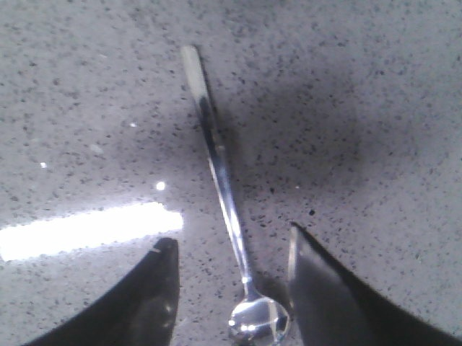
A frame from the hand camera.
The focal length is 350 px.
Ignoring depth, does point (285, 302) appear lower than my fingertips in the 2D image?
Yes.

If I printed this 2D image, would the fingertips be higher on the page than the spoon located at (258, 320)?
Yes.

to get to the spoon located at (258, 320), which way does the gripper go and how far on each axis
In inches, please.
About 0.6 inches to the right, 3.5 inches down and 2.6 inches forward.

